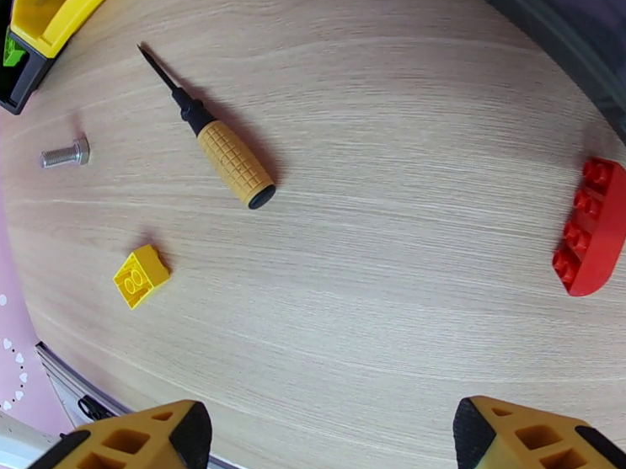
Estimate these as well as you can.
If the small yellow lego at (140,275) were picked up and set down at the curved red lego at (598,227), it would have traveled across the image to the right.
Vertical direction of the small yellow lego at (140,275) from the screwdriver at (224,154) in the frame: down
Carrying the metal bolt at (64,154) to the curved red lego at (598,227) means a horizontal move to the right in the frame.
